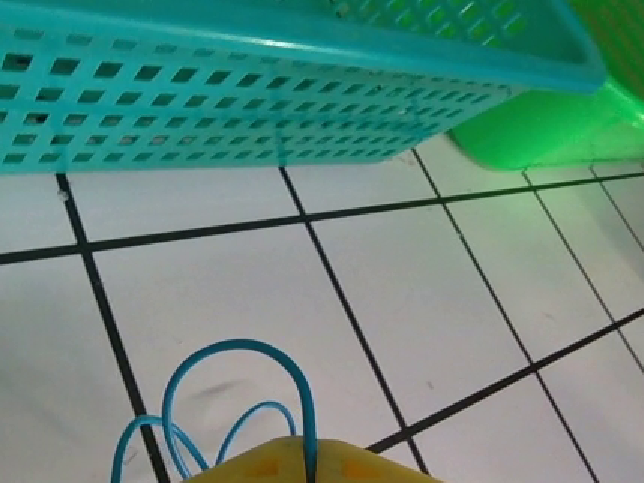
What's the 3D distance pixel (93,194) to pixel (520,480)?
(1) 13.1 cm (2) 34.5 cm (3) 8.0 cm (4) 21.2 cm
4
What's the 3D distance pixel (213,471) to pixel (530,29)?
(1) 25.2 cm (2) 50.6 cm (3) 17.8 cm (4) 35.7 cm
1
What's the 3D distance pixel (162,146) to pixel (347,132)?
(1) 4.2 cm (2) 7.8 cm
2
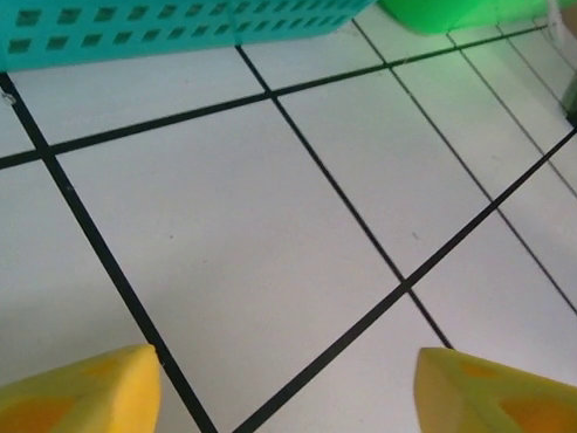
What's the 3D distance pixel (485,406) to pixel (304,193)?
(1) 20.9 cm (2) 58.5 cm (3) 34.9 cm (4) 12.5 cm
4
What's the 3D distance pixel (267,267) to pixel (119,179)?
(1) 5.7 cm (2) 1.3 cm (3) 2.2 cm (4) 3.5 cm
1
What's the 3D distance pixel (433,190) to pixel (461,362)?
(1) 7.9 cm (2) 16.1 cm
2
